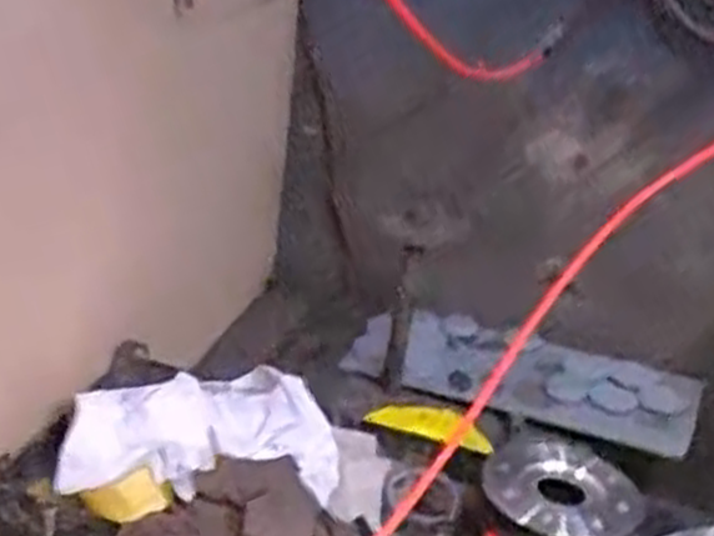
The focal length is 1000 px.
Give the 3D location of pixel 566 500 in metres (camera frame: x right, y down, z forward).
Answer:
(0.219, 0.247, 1.083)

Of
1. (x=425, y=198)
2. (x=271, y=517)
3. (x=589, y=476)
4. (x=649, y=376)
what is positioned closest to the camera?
(x=271, y=517)

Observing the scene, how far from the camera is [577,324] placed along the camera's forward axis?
160.7cm

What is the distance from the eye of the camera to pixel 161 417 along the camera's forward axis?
46.16 inches

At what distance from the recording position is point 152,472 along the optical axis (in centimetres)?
103.7

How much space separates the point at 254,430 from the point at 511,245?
0.68m

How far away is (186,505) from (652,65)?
975 millimetres

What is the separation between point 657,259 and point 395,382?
1.447ft

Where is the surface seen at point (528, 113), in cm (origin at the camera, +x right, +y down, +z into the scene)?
(26.8, -24.5, 160.9)

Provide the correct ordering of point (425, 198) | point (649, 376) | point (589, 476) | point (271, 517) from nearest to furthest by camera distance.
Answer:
point (271, 517) < point (589, 476) < point (649, 376) < point (425, 198)

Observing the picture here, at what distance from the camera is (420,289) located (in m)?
1.67

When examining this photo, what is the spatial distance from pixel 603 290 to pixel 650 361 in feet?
0.42

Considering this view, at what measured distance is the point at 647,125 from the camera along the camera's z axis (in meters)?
1.62

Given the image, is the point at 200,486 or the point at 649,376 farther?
the point at 649,376

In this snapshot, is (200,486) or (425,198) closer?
(200,486)

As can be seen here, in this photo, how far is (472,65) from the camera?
1456mm

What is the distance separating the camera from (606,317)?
1600 mm

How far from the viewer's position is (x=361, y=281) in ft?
6.00

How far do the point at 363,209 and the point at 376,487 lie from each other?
64.6 centimetres

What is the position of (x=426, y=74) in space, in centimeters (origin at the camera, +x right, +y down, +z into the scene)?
(10.4, -30.0, 156.5)

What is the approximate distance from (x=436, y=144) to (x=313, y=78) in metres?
0.24

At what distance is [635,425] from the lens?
1.52 meters
